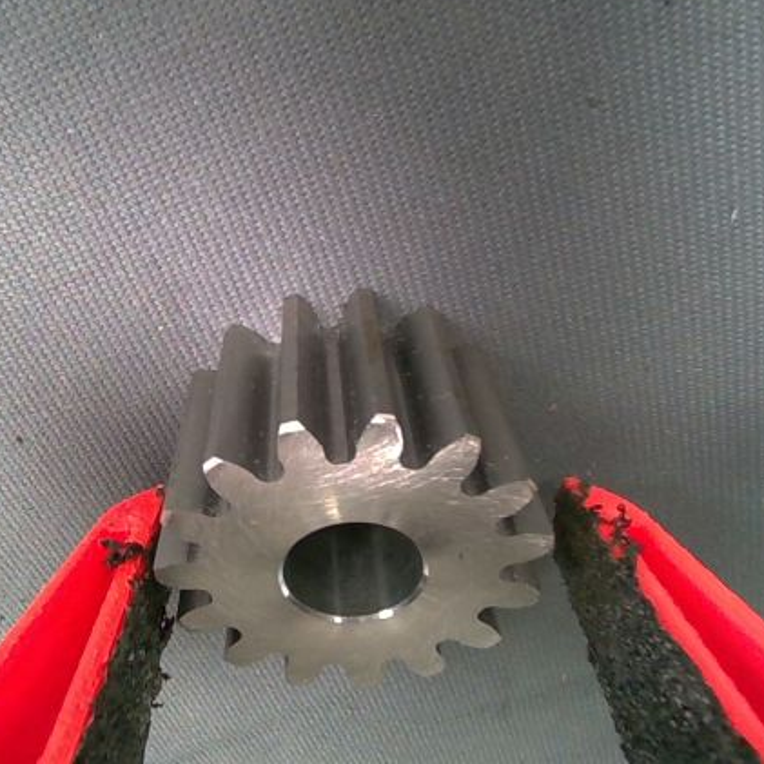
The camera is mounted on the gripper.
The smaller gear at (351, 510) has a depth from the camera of 7 centimeters.
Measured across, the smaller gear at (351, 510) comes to 4 centimeters.
